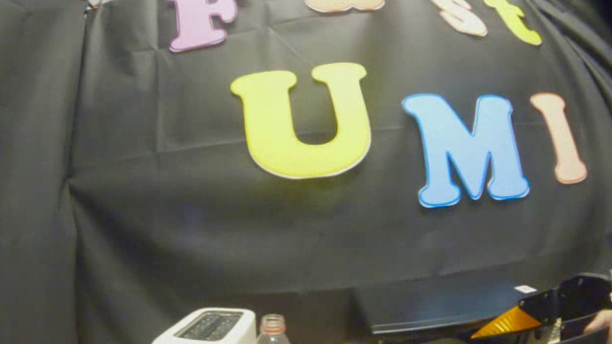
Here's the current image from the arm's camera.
> Depth order question: does the surface at (140, 18) come after the surface at (375, 160) going away from the camera?
Yes.
> Depth order question: does the surface at (54, 175) come after the surface at (136, 88) going away from the camera?
No.
> Depth order question: does the surface at (226, 279) come after the surface at (391, 97) going away from the camera?
No.
> What's the z-distance of the surface at (406, 124) from the camera? (in centimetres) Reply in plain English.
78.8 cm, roughly.
> Not the pixel distance, the real one: how far is the surface at (226, 279) from the surface at (406, 124)? (in centimetres) Reply in plain English.
Approximately 63.2 cm.
> how far away is the surface at (136, 88) from the surface at (54, 175)
(in centimetres) Reply in plain English.
Best guess: 39.4 cm.
> Please determine how far apart the surface at (140, 18) and the surface at (375, 160) are. (in centimetres) Reply in plain English.
Just about 98.8 cm.
